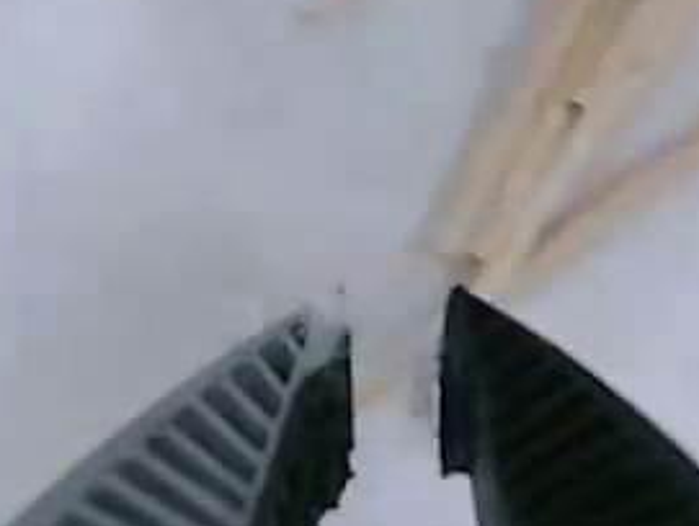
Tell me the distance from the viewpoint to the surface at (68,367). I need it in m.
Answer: Roughly 0.264 metres.
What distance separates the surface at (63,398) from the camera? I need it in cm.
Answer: Approximately 26.7 centimetres.
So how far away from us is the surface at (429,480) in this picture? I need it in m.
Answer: 0.239 metres.
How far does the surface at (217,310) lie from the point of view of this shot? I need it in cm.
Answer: The depth is 24.6 centimetres.
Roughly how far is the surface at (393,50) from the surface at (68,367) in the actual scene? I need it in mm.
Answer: That's roughly 105 millimetres.
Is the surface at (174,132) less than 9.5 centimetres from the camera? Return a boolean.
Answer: false
